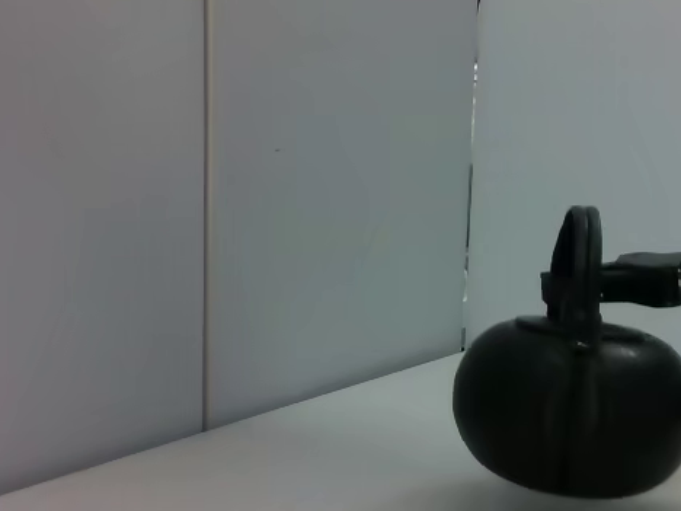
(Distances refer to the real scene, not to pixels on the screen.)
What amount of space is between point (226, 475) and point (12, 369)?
0.145 meters

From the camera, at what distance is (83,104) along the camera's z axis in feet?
1.820

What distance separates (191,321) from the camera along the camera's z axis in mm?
644

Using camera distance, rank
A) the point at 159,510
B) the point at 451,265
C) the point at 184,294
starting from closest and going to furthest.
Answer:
the point at 159,510, the point at 184,294, the point at 451,265

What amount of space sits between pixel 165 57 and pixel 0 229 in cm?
16.3

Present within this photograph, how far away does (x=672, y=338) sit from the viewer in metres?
0.871

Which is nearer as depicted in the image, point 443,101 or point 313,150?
point 313,150

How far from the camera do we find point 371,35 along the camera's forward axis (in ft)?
2.604

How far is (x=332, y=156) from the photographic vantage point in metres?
0.761

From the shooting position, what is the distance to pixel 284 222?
0.717 m

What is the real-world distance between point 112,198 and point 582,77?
0.527m

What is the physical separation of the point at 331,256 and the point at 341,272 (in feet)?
0.072

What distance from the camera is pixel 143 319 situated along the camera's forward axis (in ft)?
1.995

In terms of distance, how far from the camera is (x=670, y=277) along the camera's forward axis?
484 millimetres

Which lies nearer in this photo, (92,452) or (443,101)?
(92,452)

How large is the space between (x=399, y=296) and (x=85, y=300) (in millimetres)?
371

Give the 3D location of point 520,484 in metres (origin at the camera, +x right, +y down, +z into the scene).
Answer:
(0.089, 0.114, 0.436)

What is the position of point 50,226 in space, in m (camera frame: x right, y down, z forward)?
(-0.173, -0.017, 0.543)

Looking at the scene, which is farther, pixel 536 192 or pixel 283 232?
pixel 536 192

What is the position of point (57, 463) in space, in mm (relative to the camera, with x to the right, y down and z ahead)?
(-177, 131, 564)

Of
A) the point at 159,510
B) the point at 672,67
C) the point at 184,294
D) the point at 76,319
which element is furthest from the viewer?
the point at 672,67

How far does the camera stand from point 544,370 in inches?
16.82

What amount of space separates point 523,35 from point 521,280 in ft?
0.848
